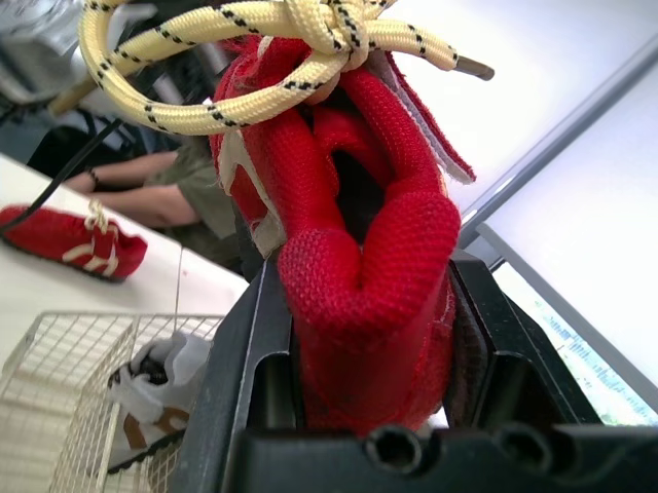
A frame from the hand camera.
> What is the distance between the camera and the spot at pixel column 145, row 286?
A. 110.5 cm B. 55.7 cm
B.
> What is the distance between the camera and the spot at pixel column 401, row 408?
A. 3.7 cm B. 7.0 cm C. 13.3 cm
B.
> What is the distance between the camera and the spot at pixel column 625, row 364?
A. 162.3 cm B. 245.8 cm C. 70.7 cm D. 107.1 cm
C.
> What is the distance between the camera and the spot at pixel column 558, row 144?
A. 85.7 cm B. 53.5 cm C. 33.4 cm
A.
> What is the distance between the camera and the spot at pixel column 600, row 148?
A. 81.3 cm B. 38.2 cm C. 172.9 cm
A.
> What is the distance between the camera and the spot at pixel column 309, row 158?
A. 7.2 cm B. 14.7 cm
A.
